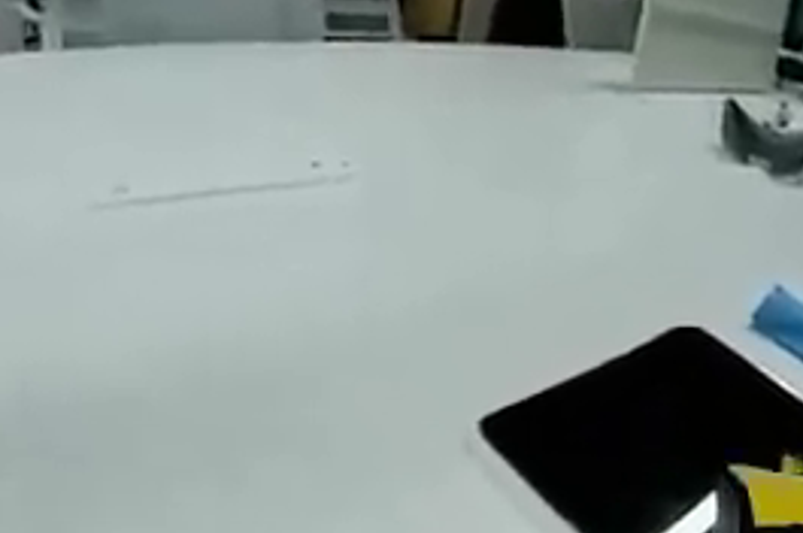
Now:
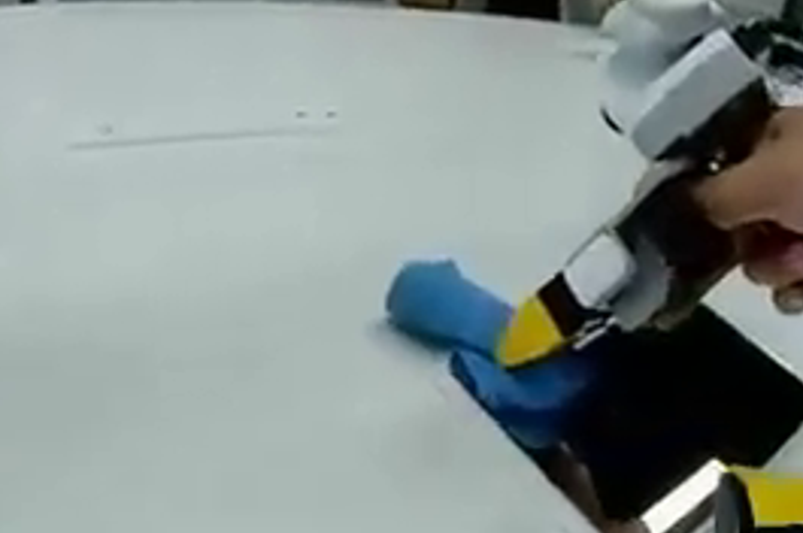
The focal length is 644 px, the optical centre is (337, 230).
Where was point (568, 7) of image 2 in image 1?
[573, 31]
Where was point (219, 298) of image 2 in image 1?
[247, 364]
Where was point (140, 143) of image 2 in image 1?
[157, 199]
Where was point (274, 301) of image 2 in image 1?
[302, 365]
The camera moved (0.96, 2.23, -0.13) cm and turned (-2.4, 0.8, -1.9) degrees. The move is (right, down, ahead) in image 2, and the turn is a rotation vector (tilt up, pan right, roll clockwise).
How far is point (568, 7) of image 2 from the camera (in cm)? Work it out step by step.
In image 1: (573, 31)
Lens distortion: too large to triangulate
Estimated depth ≈ 157.3 cm
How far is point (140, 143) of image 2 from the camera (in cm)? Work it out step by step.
In image 1: (157, 199)
Lens distortion: too large to triangulate
Estimated depth ≈ 57.7 cm
